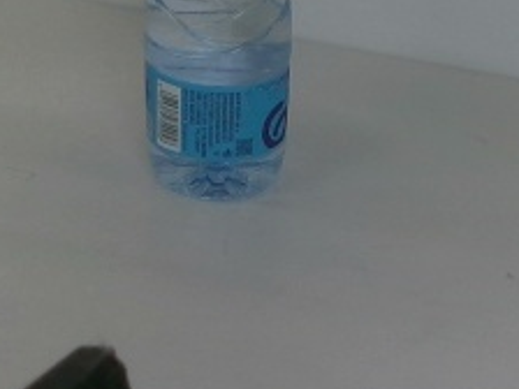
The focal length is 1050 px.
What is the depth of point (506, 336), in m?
0.420
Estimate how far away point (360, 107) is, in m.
0.591
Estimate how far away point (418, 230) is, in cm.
48.3
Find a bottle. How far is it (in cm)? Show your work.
Location: (218, 31)
Edge pixels: (149, 10), (290, 10)
Size in the image = 290 - 149 = 141 px
Real size ≈ 6.0 cm
Distance = focal length · real size / size in the image = 1050 · 6.0 / 141 = 44.7 cm
